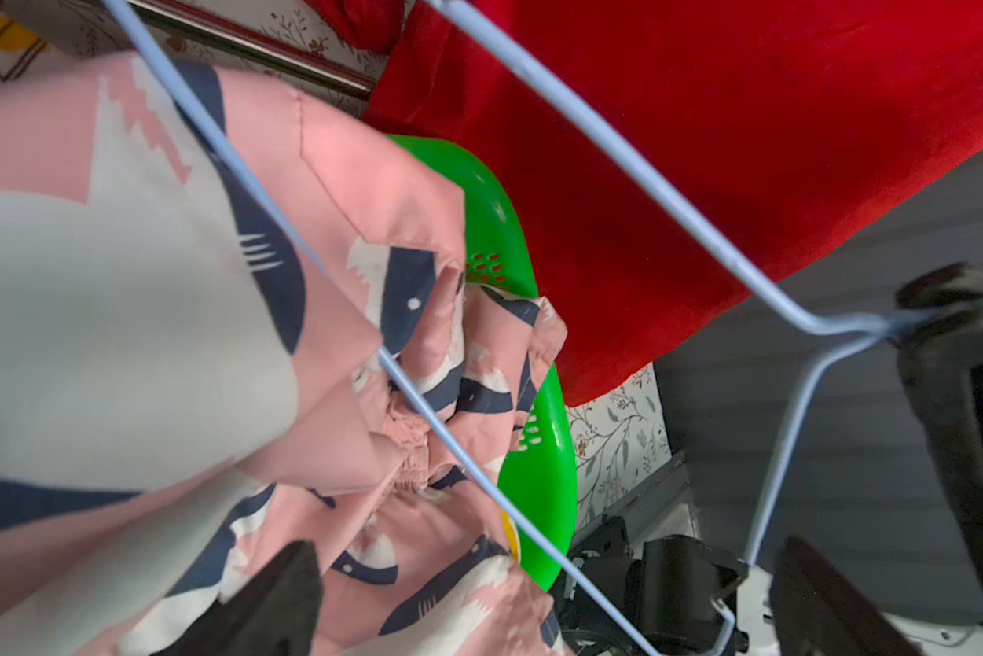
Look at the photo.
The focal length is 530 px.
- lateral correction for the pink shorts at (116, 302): left
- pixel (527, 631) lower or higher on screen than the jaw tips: lower
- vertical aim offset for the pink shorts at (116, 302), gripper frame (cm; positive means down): -3.9
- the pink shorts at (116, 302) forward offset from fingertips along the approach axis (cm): 2.1
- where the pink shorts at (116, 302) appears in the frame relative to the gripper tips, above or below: above
